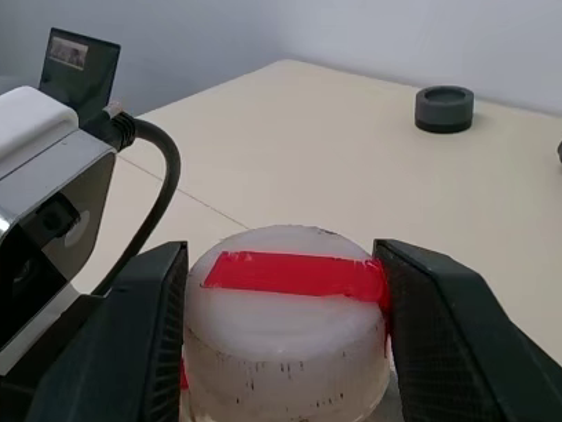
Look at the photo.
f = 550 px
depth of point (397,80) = 29.0 in
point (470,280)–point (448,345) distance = 0.5 in
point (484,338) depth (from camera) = 2.7 in
